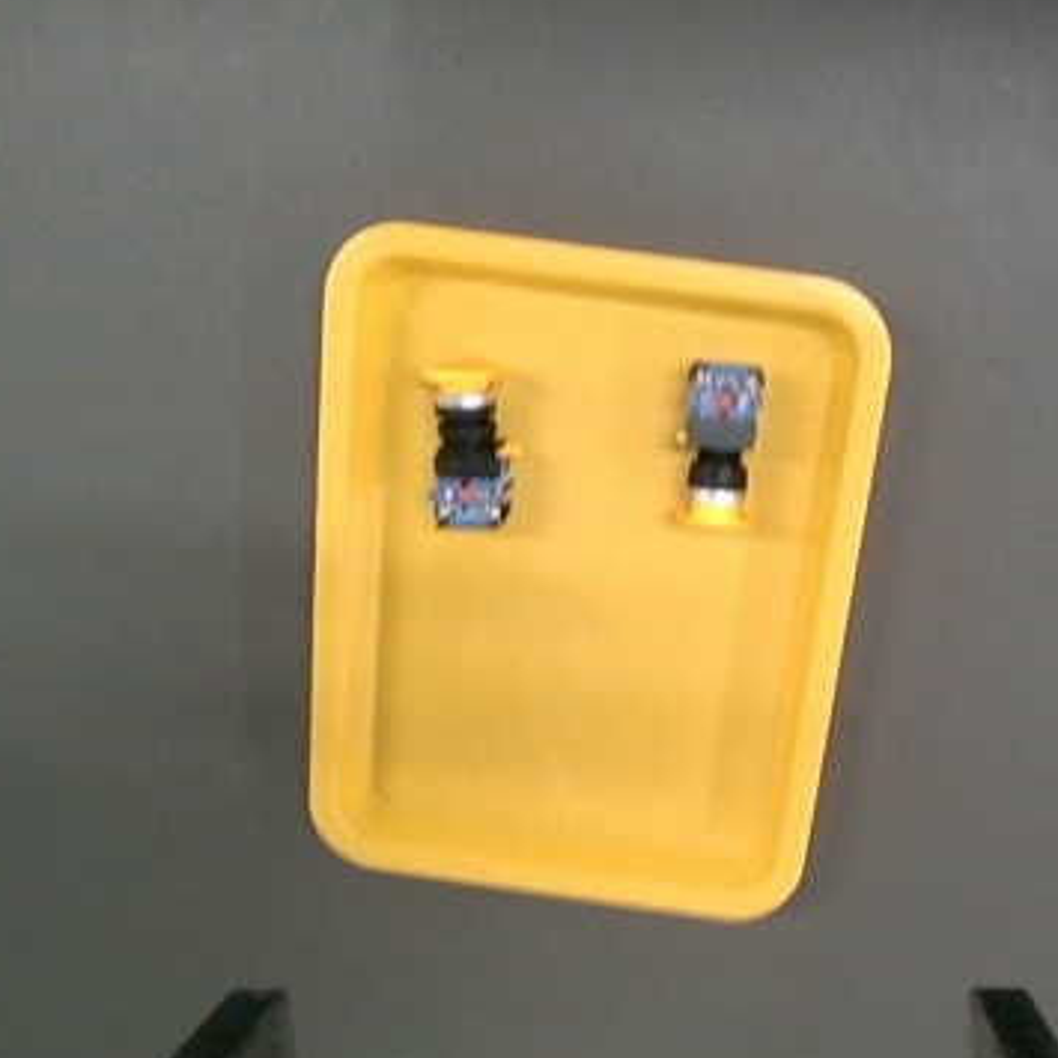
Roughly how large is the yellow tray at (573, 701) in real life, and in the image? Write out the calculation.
True span ~ 33.5 cm
Edge pixels: (528, 888), (619, 251)
Span in the image = sqrt((619 - 528)**2 + (888 - 251)**2) = 643 px
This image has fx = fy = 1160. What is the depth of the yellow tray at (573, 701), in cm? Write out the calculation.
Depth = focal length * true span / span in the image = 1160 * 33.5 / 643 = 60.4 cm
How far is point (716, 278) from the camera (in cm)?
52.7
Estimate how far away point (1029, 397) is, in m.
0.564
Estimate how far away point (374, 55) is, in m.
0.536
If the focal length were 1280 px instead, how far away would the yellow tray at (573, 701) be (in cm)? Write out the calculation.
Depth = focal length * true span / span in the image = 1280 * 33.5 / 643 = 66.7 cm
